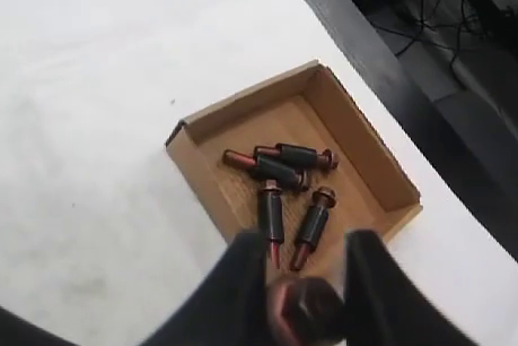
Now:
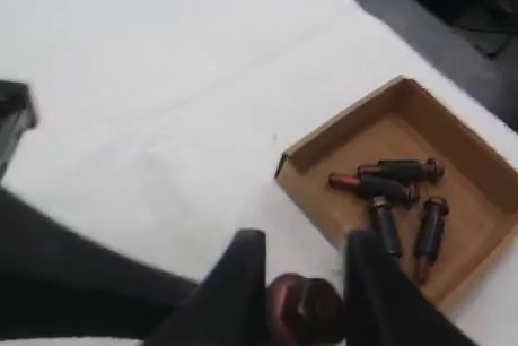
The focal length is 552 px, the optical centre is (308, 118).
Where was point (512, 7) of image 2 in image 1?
[422, 13]
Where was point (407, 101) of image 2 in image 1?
[317, 87]
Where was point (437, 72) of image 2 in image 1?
[348, 65]
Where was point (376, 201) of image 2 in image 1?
[267, 185]
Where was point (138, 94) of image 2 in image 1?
[25, 24]
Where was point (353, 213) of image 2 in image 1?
[242, 194]
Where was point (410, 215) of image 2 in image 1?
[297, 203]
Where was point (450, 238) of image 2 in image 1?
[332, 230]
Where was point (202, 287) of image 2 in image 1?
on the gripper
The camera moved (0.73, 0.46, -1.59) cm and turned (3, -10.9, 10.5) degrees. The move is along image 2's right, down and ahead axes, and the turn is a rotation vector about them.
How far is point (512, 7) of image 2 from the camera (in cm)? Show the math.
Same point in image 1: (422, 13)
Lens distortion: small
With the camera's turn undone = (422, 13) rotated by (-3, 10.9, -10.5) degrees = (515, 8)
Parallax in x = 515 - 512 = 3 px, too small to triangulate
Depth by eye ≈ 196.0 cm
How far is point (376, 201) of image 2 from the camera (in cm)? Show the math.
Same point in image 1: (267, 185)
Lens distortion: small
With the camera's turn undone = (267, 185) rotated by (-3, 10.9, -10.5) degrees = (388, 212)
Parallax in x = 388 - 376 = 12 px
Pixels from centre = 388 - 308 = 80 px
Depth = (focal length · move right - pixels from centre · move ahead) / parallax = (552 · 0.73 - 80 · (-1.59)) / 12 = (402.96 - (-127.2)) / 12 = 530.16 / 12 = 44.2 cm
